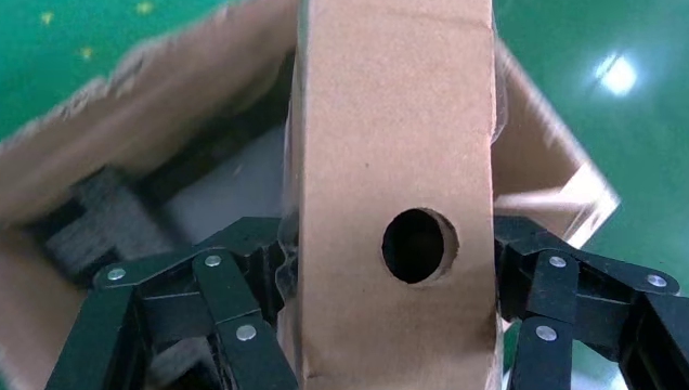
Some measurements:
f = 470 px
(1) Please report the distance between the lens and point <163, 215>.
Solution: 494 millimeters.
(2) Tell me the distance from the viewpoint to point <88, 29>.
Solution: 479 millimeters.
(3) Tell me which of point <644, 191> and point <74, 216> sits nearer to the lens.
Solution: Point <74, 216>.
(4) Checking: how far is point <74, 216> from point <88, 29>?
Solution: 189 millimeters.
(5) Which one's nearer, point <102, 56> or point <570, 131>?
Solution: Point <102, 56>.
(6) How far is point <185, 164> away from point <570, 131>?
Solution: 464 millimeters.
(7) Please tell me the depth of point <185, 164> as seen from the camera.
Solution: 499 millimeters.
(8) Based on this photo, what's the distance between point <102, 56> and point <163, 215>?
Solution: 172 millimeters.
